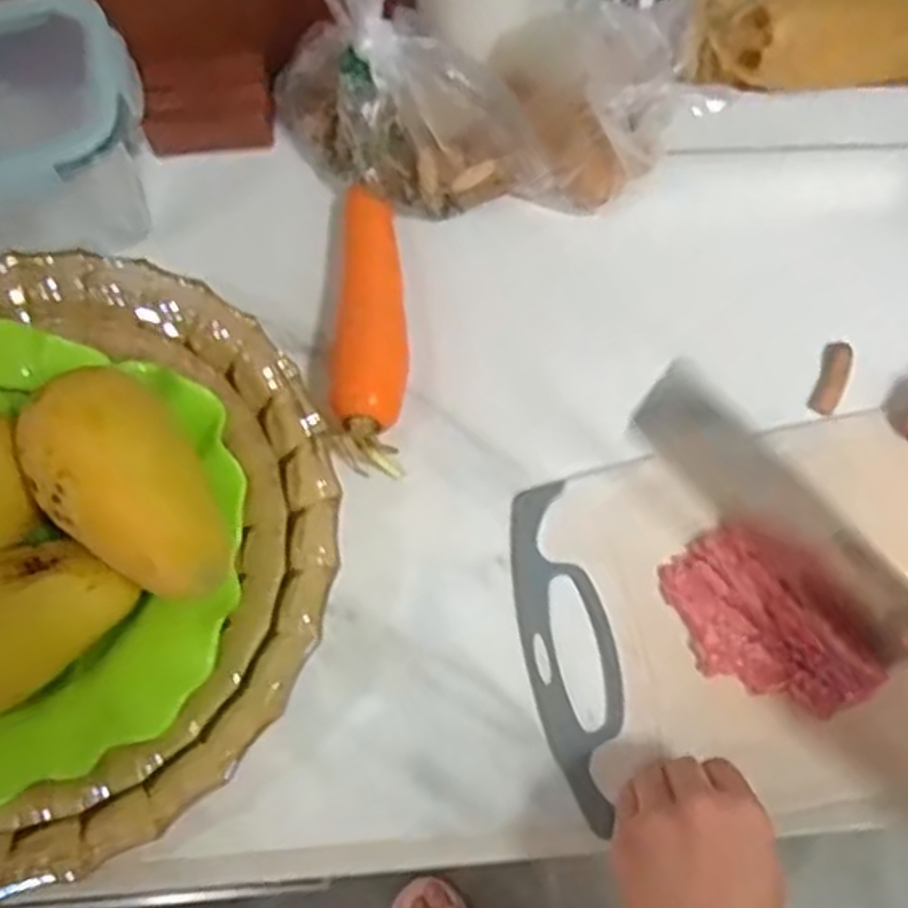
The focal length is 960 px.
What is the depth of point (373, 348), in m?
0.58
